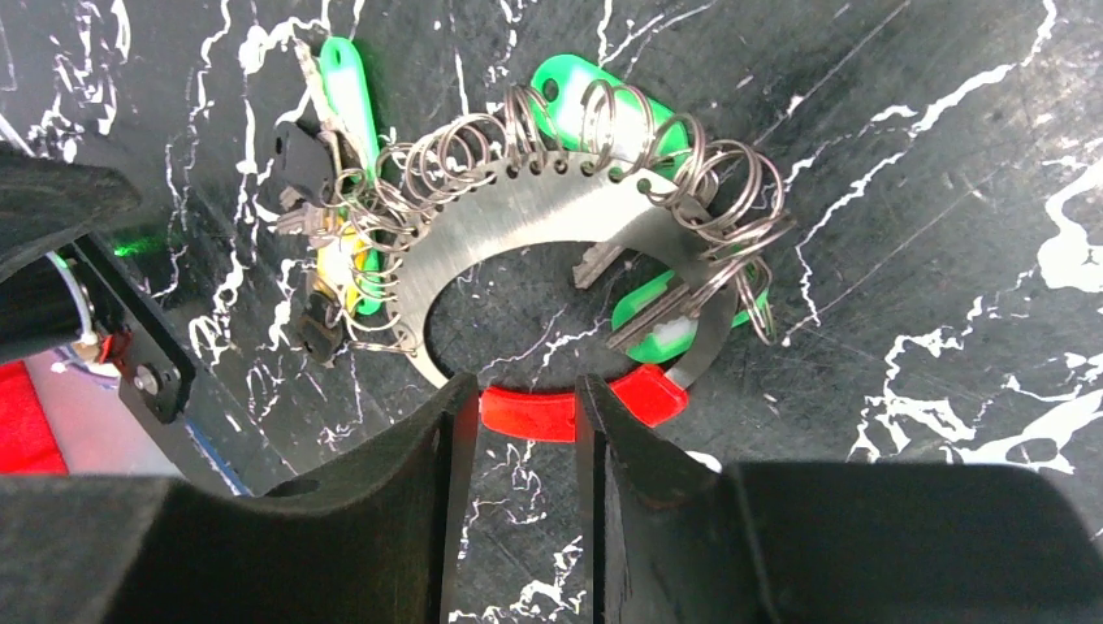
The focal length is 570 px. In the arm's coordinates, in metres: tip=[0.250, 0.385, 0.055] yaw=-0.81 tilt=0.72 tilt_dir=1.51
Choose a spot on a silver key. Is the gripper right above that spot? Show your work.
Silver key: pixel (602, 254)
Where the gripper would land: (586, 336)
Offset right in the image: about 0.006 m
Offset up in the image: about 0.028 m
Image right, in the arm's axes = (cos(yaw), sin(yaw)) = (cos(-0.81), sin(-0.81)) = (0.689, -0.724)
Image up, in the arm's axes = (-sin(yaw), cos(yaw)) = (0.724, 0.689)
Move = offset right * image right + offset up * image up = 0.006 * (0.689, -0.724) + 0.028 * (0.724, 0.689) = (0.024, 0.015) m
New position = tip + move = (0.250, 0.385) + (0.024, 0.015) = (0.274, 0.400) m
Distance to move = sqrt(0.024^2 + 0.015^2) = 0.028 m
Lined up (within 0.02 m)? 0.028 >= 0.02, so no
